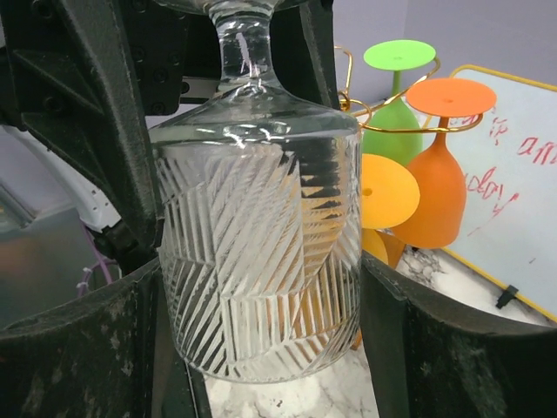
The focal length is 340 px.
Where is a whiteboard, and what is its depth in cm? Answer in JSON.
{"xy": [506, 156], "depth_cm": 50.4}
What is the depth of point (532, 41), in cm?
59.1
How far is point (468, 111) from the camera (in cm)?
28.6
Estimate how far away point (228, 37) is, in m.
0.096
